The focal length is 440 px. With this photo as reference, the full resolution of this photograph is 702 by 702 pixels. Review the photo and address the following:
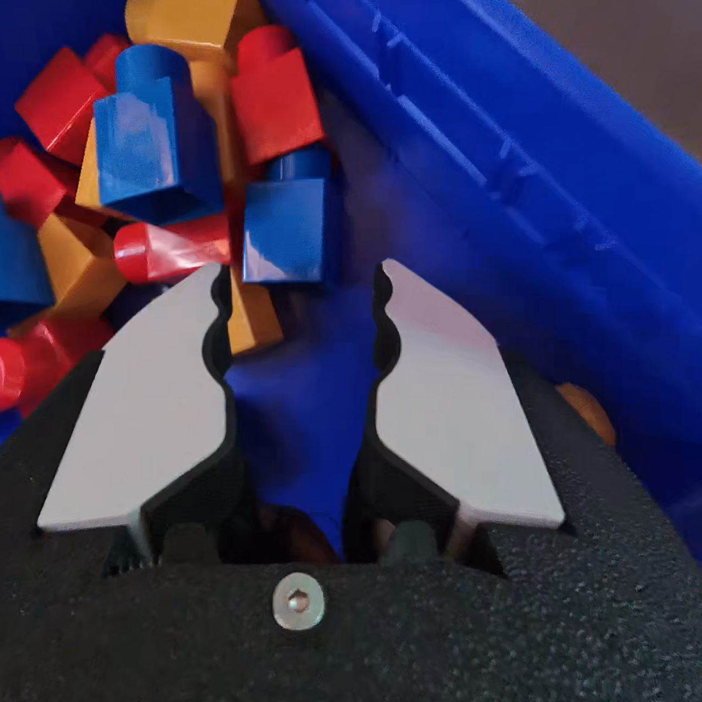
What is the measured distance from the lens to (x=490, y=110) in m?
0.10

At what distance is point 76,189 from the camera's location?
0.596ft

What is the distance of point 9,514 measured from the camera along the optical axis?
61 mm

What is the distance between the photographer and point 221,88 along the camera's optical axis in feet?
0.52

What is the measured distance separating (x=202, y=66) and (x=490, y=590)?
0.625ft

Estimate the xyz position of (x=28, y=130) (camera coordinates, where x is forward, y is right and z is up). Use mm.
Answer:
(185, -159, 108)

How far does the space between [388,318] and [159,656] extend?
0.237ft

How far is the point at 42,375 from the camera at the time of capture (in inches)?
6.08

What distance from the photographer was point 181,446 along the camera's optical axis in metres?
0.07

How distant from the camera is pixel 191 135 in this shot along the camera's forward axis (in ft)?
0.45

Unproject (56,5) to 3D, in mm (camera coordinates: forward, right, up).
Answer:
(152, -123, 144)

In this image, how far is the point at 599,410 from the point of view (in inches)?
5.87

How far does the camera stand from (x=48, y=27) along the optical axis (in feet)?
0.51

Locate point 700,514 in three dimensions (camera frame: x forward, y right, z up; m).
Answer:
(0.125, 0.083, -0.038)
